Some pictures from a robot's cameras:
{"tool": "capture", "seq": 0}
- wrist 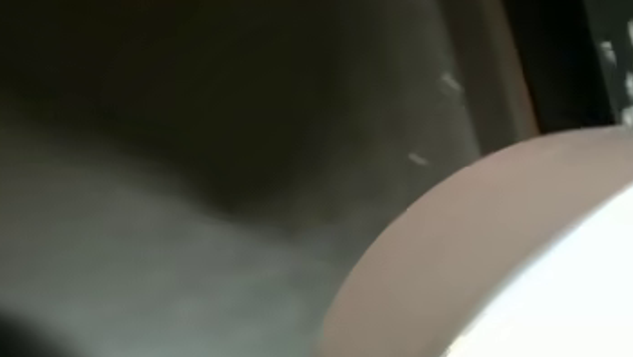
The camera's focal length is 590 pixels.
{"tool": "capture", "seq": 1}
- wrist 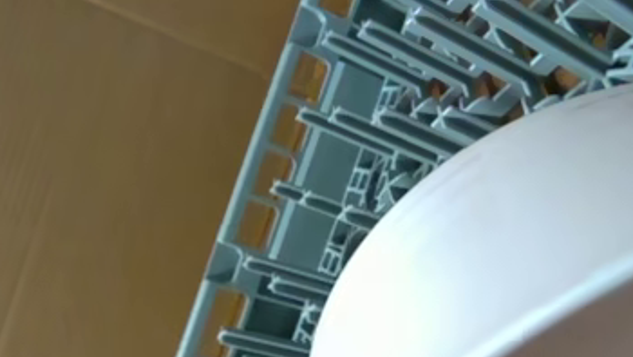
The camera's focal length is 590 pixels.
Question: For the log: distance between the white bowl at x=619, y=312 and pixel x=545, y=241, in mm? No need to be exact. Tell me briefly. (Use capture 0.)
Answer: roughly 71 mm

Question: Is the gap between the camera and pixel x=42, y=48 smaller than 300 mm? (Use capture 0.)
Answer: yep

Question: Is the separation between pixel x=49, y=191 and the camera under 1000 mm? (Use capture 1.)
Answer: yep

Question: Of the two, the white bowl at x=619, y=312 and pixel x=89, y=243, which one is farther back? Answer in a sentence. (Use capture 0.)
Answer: Pixel x=89, y=243 is farther.

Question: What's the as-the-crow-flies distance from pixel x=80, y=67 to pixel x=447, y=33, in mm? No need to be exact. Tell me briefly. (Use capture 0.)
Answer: Somewhere around 125 mm.

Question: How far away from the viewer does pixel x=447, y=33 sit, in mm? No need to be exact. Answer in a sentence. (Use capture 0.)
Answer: I'd say 213 mm.

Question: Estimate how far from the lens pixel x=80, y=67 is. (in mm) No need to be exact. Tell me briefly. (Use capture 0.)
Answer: 164 mm, roughly.

